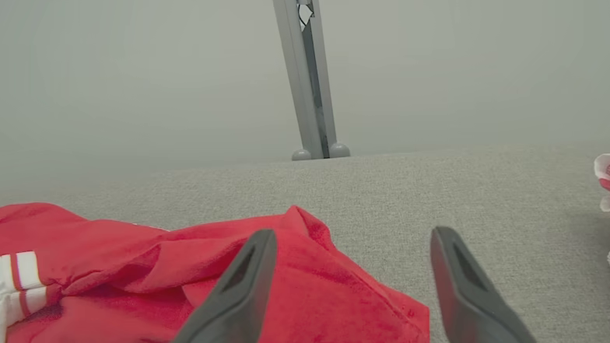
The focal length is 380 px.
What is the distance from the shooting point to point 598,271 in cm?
22.9

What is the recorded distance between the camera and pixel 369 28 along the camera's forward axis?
0.649 metres

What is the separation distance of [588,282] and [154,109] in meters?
0.731

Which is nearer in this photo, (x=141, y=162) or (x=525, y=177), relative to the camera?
(x=525, y=177)

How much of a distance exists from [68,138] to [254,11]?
0.455m

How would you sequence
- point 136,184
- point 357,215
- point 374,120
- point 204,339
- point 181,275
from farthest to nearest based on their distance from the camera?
point 374,120, point 136,184, point 357,215, point 181,275, point 204,339

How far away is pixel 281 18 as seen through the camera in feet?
2.152

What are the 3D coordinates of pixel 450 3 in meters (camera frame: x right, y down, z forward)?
(0.230, -0.266, 0.610)

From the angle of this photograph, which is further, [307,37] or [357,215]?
[307,37]

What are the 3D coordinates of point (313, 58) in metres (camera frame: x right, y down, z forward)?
(0.014, -0.194, 0.690)

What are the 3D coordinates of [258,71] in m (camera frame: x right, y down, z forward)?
(-0.080, -0.172, 0.703)

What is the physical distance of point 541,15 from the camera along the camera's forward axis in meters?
0.595

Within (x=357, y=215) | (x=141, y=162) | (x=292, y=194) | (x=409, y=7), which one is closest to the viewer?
(x=357, y=215)

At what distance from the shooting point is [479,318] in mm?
70

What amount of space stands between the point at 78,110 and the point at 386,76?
57.7 centimetres

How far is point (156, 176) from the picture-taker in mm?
477

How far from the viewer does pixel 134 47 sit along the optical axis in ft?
2.316

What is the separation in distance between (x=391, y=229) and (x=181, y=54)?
0.547 meters

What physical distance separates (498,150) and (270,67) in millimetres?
424

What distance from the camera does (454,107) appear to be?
2.273 ft

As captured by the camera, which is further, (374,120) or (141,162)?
(141,162)

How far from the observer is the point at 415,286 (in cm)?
24.2

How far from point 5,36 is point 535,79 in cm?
91.8
